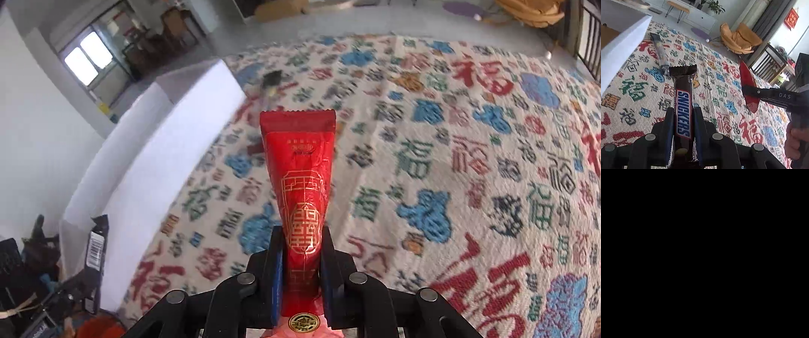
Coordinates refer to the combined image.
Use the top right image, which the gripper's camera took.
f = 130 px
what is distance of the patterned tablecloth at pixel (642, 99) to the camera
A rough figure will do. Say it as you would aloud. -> ten inches
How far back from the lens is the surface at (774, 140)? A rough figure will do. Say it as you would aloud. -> eighteen inches
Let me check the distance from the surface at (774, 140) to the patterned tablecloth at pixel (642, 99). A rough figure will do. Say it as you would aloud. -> twenty inches
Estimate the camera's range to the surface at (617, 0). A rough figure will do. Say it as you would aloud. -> sixty-nine inches
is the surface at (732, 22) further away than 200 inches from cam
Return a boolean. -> false
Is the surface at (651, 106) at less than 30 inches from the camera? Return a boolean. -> true
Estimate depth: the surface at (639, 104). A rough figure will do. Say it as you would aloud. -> ten inches
